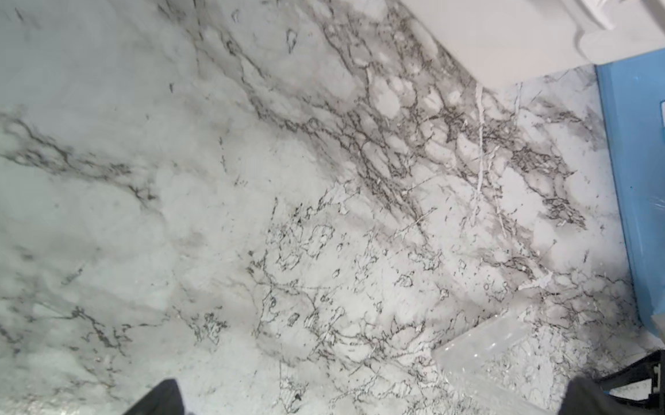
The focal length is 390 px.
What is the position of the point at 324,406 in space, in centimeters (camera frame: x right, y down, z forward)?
(-0.3, 12.6, 27.3)

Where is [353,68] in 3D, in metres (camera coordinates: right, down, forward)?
(0.018, -0.099, 0.286)

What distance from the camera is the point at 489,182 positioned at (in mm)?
331

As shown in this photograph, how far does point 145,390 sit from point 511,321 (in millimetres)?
278

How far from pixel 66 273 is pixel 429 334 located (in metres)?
0.241

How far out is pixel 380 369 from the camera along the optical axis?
11.38 inches

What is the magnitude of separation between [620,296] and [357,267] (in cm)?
31.8

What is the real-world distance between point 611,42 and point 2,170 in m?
0.345

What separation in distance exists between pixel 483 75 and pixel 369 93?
10.4 centimetres

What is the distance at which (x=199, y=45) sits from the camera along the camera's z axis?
0.811 feet

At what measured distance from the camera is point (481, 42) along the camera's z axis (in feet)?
0.912

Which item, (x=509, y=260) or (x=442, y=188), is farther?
(x=509, y=260)

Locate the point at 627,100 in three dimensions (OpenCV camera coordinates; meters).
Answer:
(0.338, -0.114, 0.401)

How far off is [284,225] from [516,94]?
0.249 m

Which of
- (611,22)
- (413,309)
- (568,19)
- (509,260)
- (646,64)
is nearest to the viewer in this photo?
(611,22)

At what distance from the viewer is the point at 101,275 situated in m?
0.229

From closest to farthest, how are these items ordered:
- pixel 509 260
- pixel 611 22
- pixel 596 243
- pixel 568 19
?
pixel 611 22 < pixel 568 19 < pixel 509 260 < pixel 596 243

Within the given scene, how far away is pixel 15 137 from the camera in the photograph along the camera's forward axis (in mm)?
216

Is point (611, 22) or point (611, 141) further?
point (611, 141)

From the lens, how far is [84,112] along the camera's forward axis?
22.6 centimetres

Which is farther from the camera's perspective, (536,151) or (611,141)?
(611,141)

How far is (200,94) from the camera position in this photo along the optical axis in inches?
9.73

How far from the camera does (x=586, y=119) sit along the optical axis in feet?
1.254
